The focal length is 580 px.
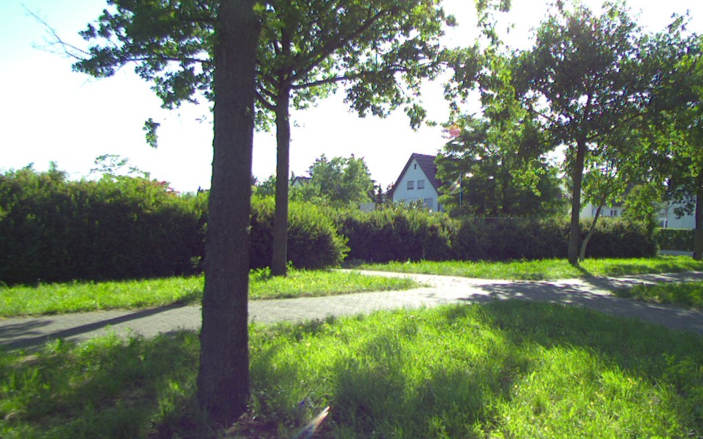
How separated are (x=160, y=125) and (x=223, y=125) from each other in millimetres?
9648

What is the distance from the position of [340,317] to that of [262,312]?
136 centimetres

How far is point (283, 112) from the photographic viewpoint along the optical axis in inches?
508

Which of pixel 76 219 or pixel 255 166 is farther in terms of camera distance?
pixel 76 219

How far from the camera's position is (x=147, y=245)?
13.8 meters

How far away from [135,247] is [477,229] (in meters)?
18.9

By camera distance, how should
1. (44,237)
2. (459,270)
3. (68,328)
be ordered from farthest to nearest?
(459,270), (44,237), (68,328)

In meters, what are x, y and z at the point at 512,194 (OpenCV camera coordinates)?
(12.18, -1.78, 43.18)

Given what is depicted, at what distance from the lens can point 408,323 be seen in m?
6.99

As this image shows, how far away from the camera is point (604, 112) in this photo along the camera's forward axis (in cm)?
1908

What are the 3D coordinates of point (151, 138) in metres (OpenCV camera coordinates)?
(-4.41, -1.71, 12.96)

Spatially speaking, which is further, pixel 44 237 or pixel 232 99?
pixel 44 237

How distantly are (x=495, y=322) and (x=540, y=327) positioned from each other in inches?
23.1

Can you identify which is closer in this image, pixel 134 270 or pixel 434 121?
pixel 134 270

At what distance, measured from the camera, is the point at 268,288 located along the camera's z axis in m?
10.4

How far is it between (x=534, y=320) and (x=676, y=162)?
87.1 ft

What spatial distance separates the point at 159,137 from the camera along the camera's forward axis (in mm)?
13050

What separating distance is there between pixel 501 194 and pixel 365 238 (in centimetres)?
2221

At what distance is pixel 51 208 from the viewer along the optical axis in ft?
43.9

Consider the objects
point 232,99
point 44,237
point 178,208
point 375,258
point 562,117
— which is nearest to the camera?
point 232,99

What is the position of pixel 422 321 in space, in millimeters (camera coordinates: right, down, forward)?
(937, 1284, 7461)

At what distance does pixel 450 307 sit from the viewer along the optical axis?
849 cm

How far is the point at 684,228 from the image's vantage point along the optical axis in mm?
44426
